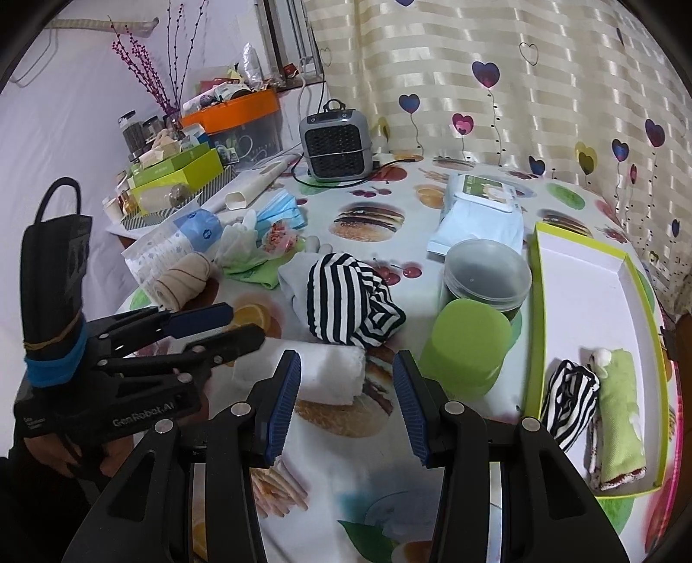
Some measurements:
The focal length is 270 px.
**Counting sideways only, which of the small grey heater at column 335, row 137 or the wipes pack at column 481, row 208 sits farther from the left side of the frame?**
The wipes pack.

**If this photo were flipped horizontally, left to right, would the wipes pack at column 481, row 208 be on the right or left side of the small grey heater at column 335, row 137?**
Left.

**Suppose someone insists the small grey heater at column 335, row 137 is not farther from the camera than the wipes pack at column 481, row 208. Are they wrong or right?**
Wrong.

**If a depth image from this camera shows near things brighter, would the wipes pack at column 481, row 208 appear darker than the small grey heater at column 335, row 137?**
No.

